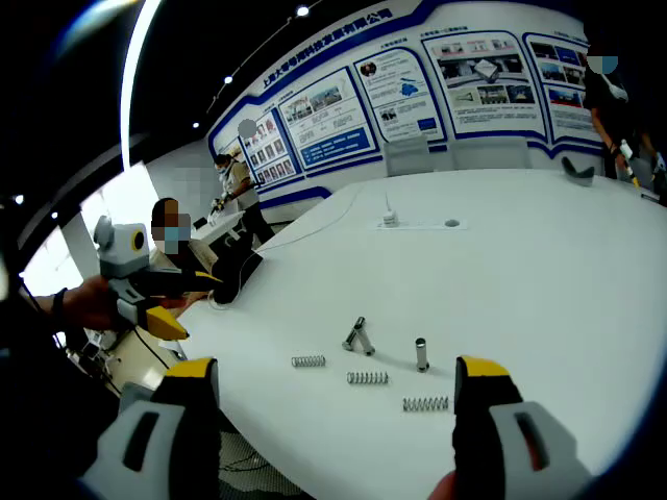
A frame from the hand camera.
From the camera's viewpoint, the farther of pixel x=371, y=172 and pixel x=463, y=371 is pixel x=371, y=172.
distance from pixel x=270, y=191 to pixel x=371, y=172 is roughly 192.1 cm
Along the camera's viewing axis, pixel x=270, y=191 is 350.4 cm out.
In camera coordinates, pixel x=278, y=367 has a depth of 30.9 cm.
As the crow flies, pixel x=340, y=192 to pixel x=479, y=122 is 153.3 cm.
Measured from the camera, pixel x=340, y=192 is 118.0 cm away.
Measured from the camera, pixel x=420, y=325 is 29.1 cm away.
